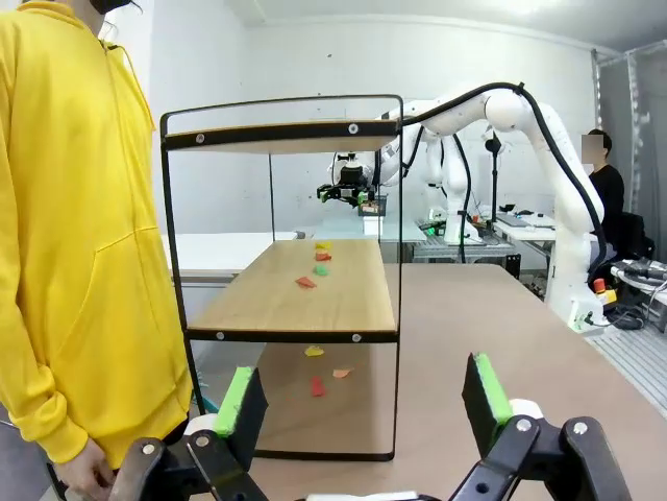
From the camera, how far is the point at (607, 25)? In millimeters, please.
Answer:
2392 millimeters
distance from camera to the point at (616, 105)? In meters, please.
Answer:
2.887 meters
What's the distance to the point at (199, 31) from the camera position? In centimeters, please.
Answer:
212.8 centimeters
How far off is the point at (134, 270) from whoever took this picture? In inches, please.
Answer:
18.3 inches
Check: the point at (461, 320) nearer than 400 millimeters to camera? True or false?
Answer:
False
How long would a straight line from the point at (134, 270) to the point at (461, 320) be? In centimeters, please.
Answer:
59.0 centimeters
